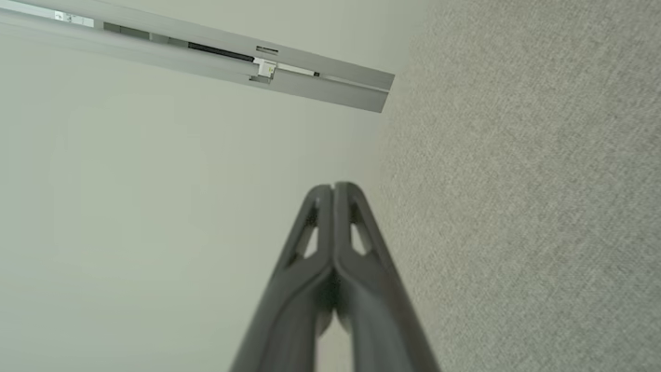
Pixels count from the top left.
Say the depth of the point at (406, 110). About 392 millimeters
How far does the point at (208, 315) lie from the point of view of this shot? About 1123 millimeters
How far from the point at (81, 176) is the point at (208, 315)? About 461 millimeters
